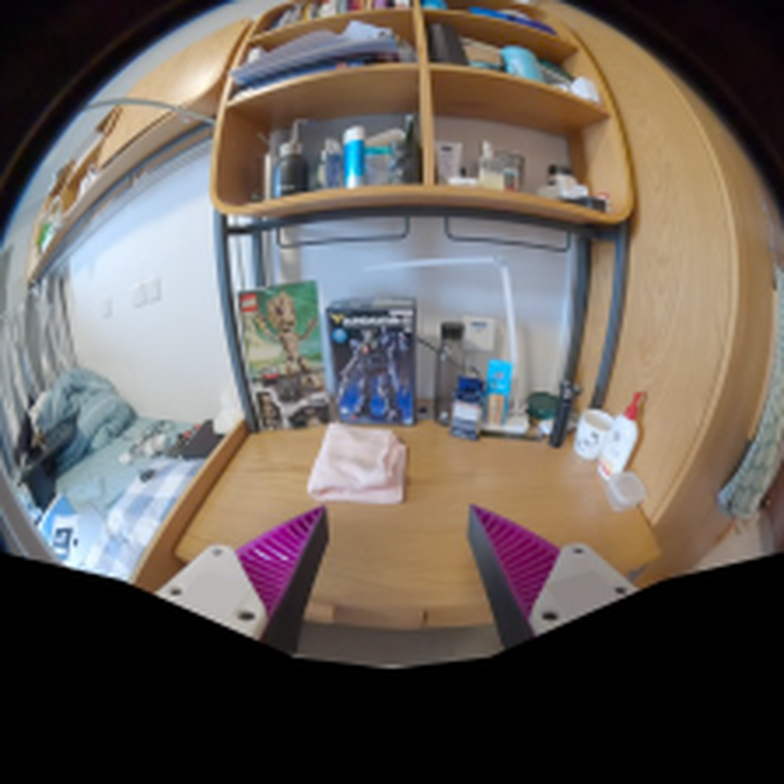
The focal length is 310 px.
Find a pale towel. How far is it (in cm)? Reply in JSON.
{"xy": [351, 463], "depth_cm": 57.4}
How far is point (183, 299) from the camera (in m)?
0.838
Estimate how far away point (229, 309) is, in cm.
61.1
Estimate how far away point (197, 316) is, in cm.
86.5
